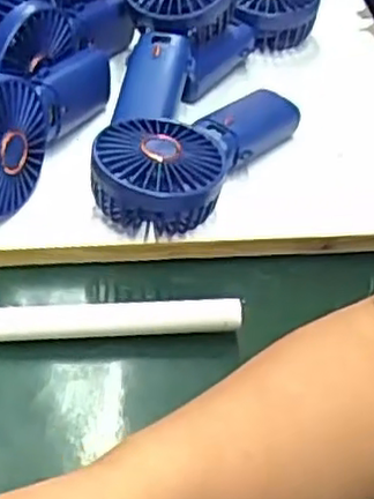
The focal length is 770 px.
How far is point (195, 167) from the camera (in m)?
0.522
